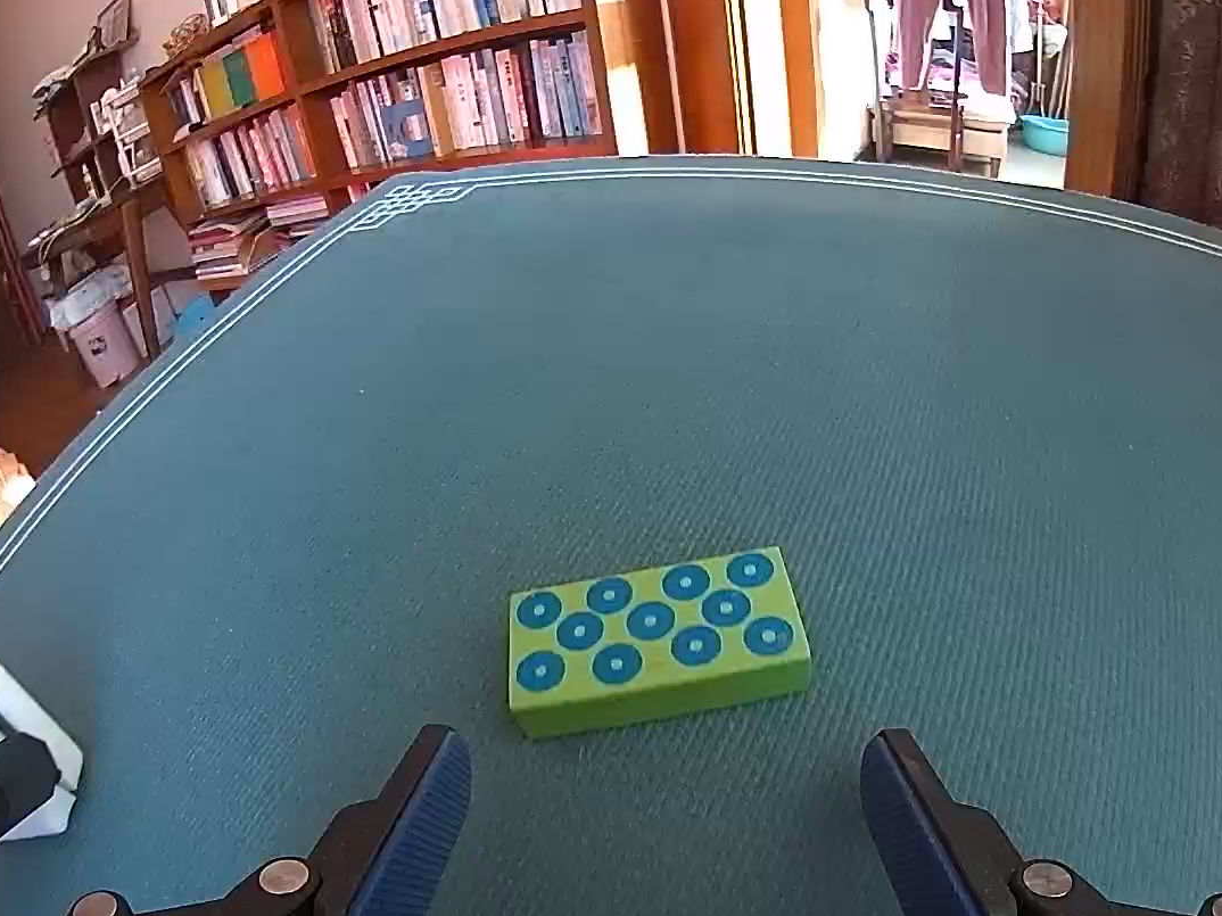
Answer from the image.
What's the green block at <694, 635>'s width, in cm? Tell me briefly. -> For the green block at <694, 635>, the width is 3cm.
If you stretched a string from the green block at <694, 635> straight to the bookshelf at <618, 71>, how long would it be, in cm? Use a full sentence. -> The green block at <694, 635> and the bookshelf at <618, 71> sit about 118cm from each other.
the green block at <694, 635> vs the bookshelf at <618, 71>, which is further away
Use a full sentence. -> From the camera's viewpoint, the farther of the green block at <694, 635> and the bookshelf at <618, 71> is the bookshelf.
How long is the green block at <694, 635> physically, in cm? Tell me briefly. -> The length of the green block at <694, 635> is about 6cm.
